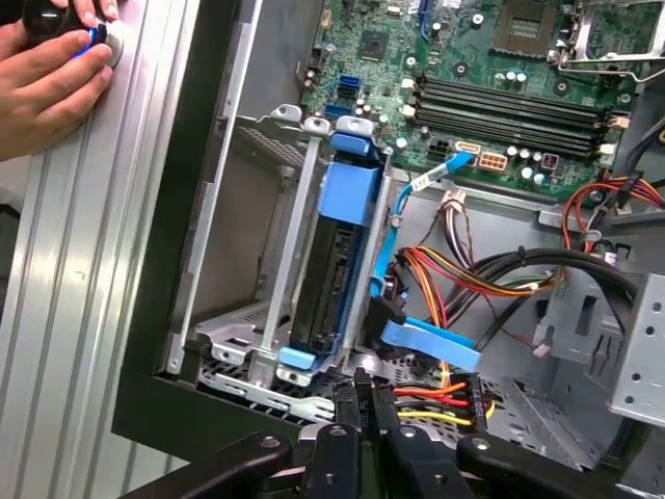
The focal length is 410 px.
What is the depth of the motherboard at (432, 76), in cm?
30.3
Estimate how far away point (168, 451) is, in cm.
19.6
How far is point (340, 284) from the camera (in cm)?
20.1
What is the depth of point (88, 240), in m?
0.395
